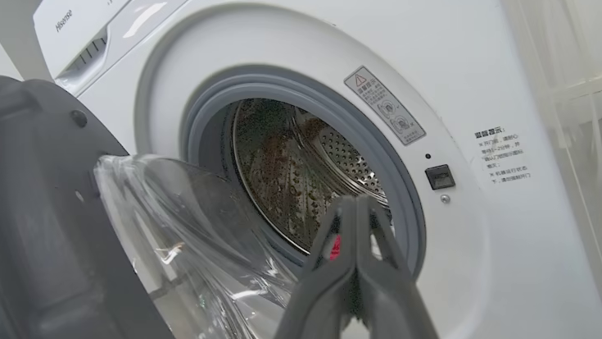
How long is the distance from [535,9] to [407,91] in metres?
0.131

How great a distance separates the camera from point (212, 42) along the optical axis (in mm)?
429

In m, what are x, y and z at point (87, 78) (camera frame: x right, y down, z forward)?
(-0.272, -0.116, 0.542)

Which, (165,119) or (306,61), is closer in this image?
(306,61)

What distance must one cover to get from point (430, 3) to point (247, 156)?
17.73 inches

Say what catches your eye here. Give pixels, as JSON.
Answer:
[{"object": "steel drum", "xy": [302, 167]}]

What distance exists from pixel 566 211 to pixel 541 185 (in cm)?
2.9

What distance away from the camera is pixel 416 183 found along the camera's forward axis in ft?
1.247

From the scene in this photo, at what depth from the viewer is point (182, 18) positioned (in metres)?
0.414

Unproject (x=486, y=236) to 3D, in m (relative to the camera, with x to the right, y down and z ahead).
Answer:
(0.167, 0.061, 0.348)

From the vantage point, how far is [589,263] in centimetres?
30.8

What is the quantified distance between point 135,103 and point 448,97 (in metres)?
0.376

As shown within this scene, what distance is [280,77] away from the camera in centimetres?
40.8

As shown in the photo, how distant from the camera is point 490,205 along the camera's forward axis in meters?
0.325

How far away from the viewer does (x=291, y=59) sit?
15.38 inches

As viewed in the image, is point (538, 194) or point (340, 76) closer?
point (538, 194)

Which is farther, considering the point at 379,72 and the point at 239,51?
the point at 239,51

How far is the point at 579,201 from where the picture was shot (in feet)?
1.025
